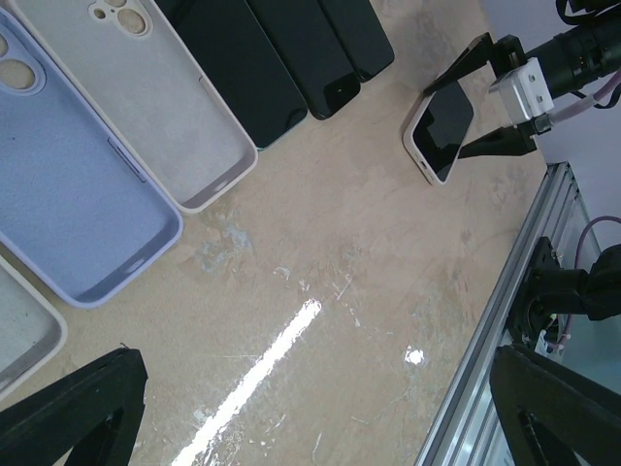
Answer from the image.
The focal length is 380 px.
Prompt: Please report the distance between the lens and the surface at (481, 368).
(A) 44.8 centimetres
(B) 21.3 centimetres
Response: (A)

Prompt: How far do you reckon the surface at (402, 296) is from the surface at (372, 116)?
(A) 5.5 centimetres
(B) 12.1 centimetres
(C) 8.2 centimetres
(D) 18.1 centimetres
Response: (D)

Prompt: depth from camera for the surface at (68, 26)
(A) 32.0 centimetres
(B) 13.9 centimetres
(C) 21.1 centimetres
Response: (C)

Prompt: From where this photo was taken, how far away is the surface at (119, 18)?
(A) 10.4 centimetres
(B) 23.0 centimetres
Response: (B)

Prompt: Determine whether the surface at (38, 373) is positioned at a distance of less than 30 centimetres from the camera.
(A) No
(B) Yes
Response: (B)

